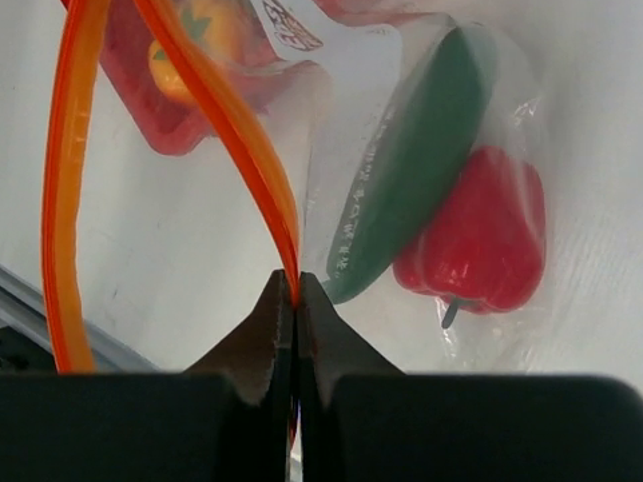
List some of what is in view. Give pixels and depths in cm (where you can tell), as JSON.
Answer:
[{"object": "long green toy cucumber", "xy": [409, 168], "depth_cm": 26.7}, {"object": "red toy pepper", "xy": [481, 230], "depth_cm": 29.6}, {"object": "thin orange-red zipper strip", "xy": [70, 183]}]

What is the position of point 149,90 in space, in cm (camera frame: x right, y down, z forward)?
(-11.6, -10.2, 34.2)

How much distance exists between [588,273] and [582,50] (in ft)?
0.44

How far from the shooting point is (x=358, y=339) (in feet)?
0.32

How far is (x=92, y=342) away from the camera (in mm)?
476

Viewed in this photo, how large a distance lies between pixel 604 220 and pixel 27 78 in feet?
1.64

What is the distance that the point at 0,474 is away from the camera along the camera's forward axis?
0.100ft

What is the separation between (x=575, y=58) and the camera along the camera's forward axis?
1.022 feet

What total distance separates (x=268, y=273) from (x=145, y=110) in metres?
0.15

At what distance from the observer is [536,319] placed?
0.33 metres

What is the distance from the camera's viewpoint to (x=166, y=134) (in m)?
0.33

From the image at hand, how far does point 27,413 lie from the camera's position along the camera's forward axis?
33 mm

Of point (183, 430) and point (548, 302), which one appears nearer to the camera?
point (183, 430)

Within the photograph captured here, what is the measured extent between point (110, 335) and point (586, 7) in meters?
0.44

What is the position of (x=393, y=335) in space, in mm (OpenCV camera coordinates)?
(50, 65, 368)

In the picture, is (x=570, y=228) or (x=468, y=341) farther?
(x=468, y=341)

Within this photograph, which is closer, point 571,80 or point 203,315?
point 571,80

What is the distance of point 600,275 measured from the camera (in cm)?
31.8
